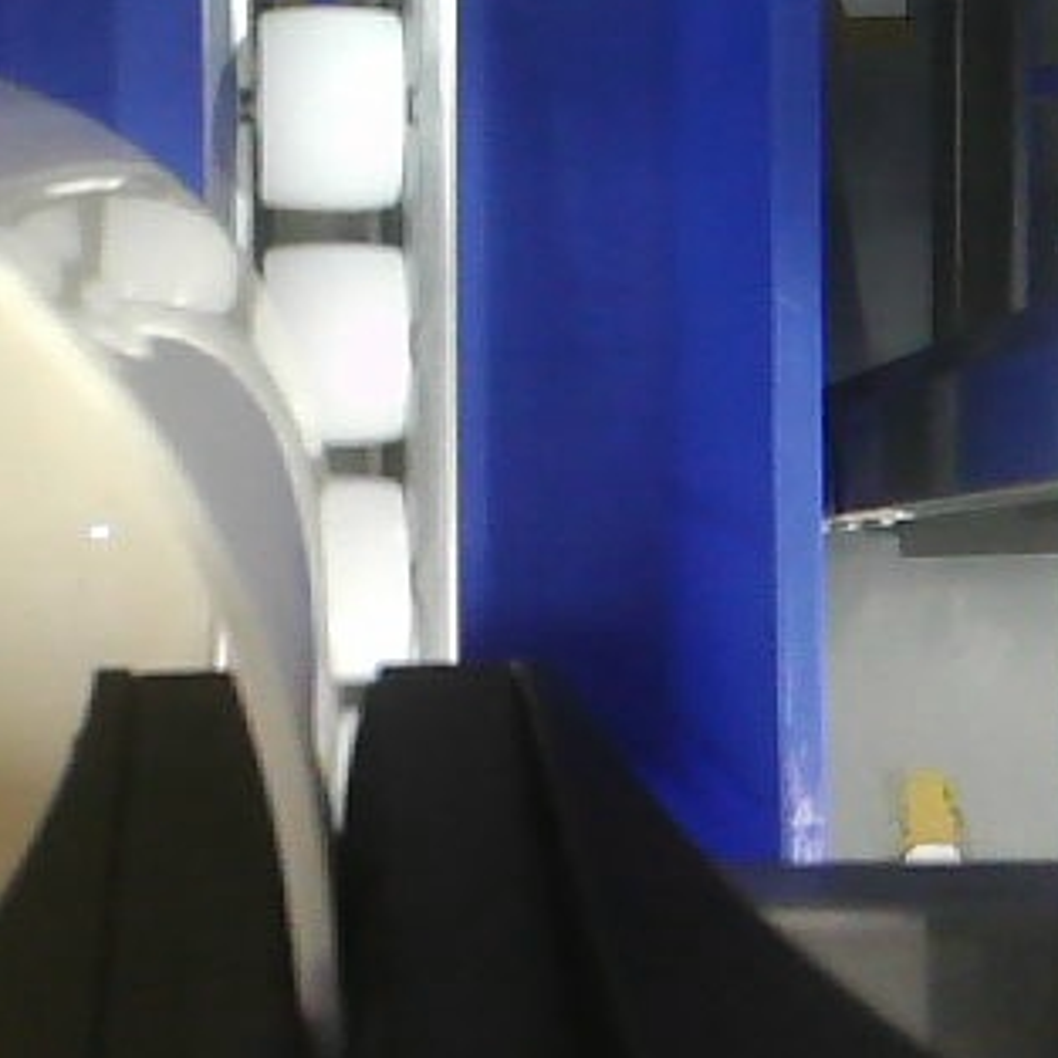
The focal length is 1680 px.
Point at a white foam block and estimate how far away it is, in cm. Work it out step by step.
Pixel: (332, 59)
Edges: (331, 8), (331, 207)
Size in pixels = 207 - 8 = 199 px
True size ~ 2.9 cm
Depth = focal length * true size / size in pixels = 1680 * 2.9 / 199 = 24.5 cm
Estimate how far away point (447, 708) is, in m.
0.105
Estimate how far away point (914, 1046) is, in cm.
7.3
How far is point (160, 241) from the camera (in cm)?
11.7
